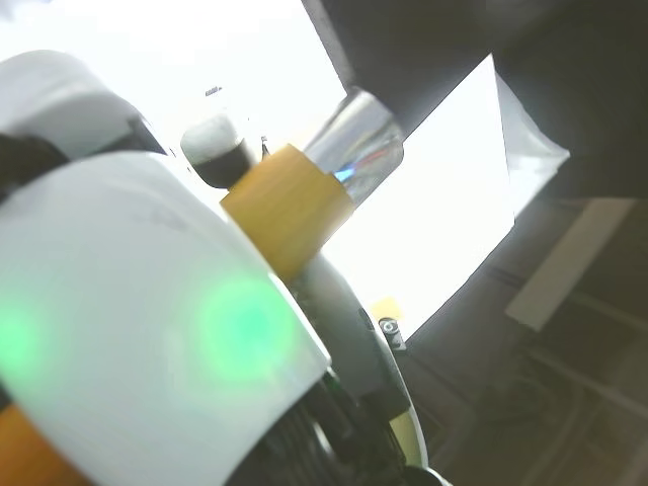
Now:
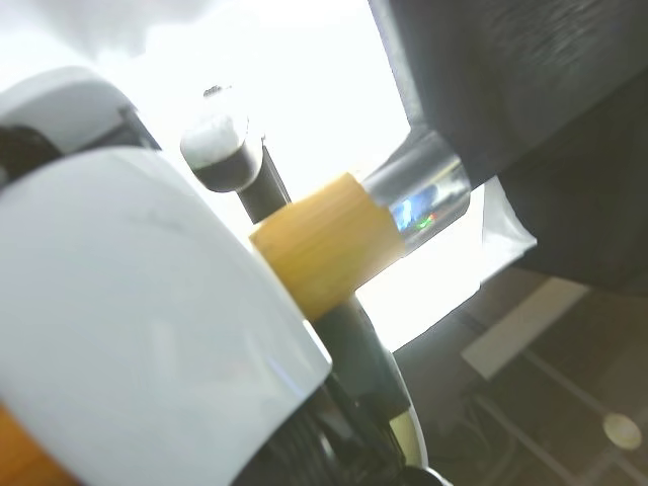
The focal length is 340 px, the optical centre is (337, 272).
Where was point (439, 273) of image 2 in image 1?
[468, 214]
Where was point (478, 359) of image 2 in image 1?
[524, 313]
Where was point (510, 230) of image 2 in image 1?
[538, 147]
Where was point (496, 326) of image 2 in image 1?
[535, 274]
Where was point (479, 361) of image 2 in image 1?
[526, 315]
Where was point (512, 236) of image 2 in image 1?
[542, 154]
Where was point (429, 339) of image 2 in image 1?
[468, 303]
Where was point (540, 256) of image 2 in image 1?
[576, 173]
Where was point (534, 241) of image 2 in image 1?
[566, 154]
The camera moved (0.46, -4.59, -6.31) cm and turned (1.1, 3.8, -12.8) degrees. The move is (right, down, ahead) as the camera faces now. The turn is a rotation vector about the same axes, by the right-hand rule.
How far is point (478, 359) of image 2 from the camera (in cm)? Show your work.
Same point in image 1: (524, 313)
Lens distortion: small
With the camera's turn undone = (524, 313) rotated by (-1.1, -3.8, 12.8) degrees = (483, 355)
Shift in x = 483 - 478 = 5 px, too small to triangulate
Depth by eye ≈ 206.9 cm
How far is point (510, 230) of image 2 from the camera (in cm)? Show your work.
Same point in image 1: (538, 147)
Lens distortion: too large to triangulate
Depth by eye ≈ 67.4 cm
